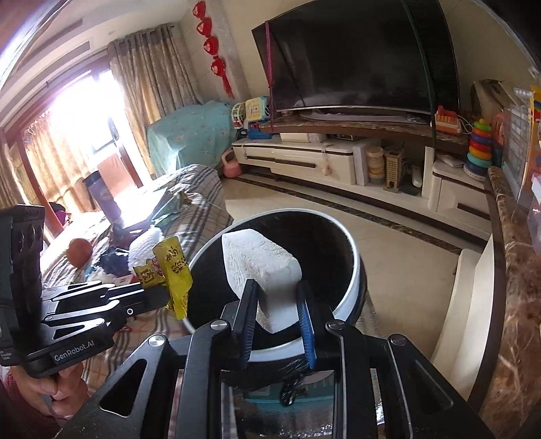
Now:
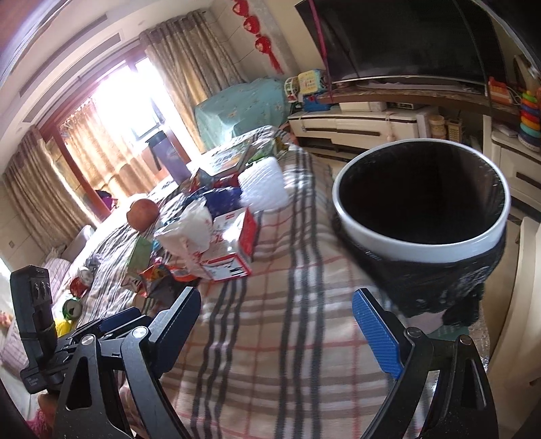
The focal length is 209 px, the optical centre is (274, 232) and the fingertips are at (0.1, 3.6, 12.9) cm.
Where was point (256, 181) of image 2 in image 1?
[137, 254]
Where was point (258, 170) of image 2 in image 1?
[141, 242]
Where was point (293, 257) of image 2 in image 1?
[156, 323]
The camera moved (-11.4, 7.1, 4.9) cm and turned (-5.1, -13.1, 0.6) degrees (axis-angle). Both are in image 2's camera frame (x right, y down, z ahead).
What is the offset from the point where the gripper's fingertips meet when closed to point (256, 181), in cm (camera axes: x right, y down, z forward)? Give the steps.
Same point in image 1: (137, 254)
Lens distortion: too large to triangulate
Estimated depth ≈ 24.6 cm
Right of the camera ≈ -2.2 cm
Down from the camera ≈ -6.2 cm
Offset = (right, down, depth) - fingertips = (-2.2, -6.2, 24.6) - (0.1, 3.6, 12.9) = (-2.3, -9.8, 11.7) cm
Between the fingers? no
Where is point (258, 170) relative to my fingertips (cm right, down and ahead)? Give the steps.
Same point in image 1: (141, 242)
Lens distortion: too large to triangulate
Estimated depth ≈ 25.5 cm
Right of the camera ≈ -2.0 cm
Down from the camera ≈ -7.8 cm
Offset = (right, down, depth) - fingertips = (-2.0, -7.8, 25.5) - (0.1, 3.6, 12.9) = (-2.1, -11.4, 12.6) cm
Between the fingers? no
